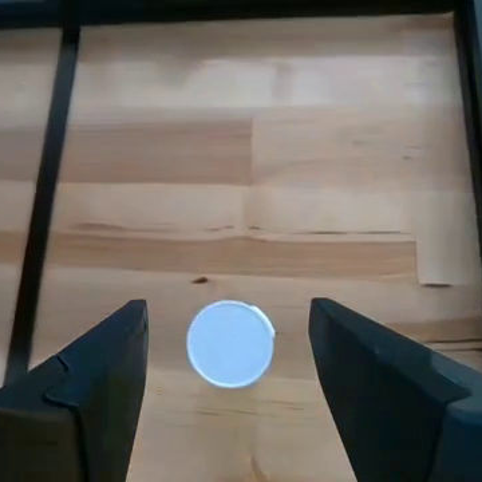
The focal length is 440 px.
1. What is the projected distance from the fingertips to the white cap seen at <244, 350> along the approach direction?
About 14 millimetres
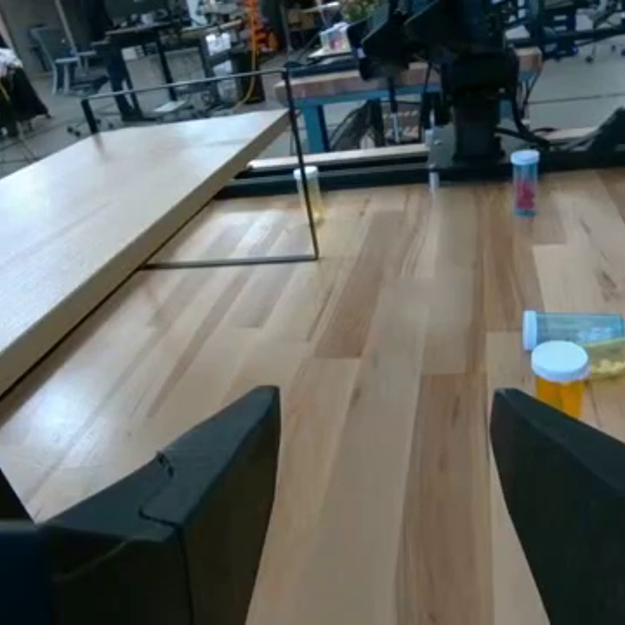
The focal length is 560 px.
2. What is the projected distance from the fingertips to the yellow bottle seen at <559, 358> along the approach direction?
About 153 millimetres
